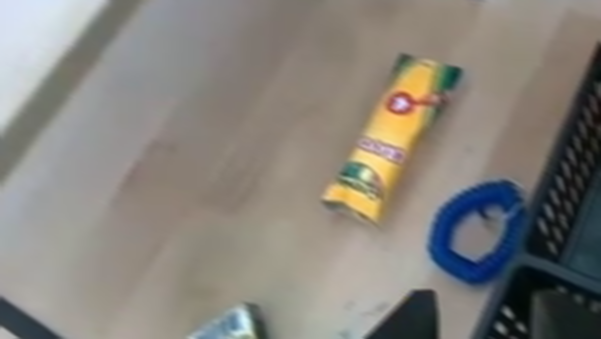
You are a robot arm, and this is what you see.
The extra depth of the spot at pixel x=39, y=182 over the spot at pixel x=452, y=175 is 9.6 cm.
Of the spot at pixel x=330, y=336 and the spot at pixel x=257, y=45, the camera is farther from the spot at pixel x=257, y=45.
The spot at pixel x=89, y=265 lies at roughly 36.7 cm from the camera.
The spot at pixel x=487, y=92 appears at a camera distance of 32.3 cm.
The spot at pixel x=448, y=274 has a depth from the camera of 28.8 cm.
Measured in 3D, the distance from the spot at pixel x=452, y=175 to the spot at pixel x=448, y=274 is 5.3 cm.
